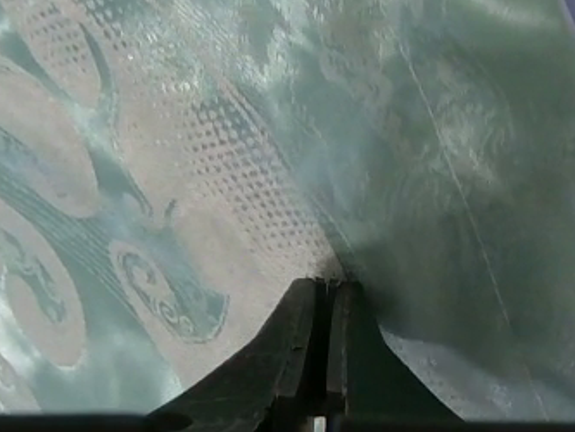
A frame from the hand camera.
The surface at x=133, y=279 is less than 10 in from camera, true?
yes
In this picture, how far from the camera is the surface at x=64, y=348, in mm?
223 mm or so.
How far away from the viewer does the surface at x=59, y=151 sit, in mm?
About 169 mm.
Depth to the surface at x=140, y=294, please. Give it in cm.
It's 18.5 cm away.
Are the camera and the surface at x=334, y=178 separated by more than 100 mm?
yes
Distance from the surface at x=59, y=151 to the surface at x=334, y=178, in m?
Estimated: 0.076 m.
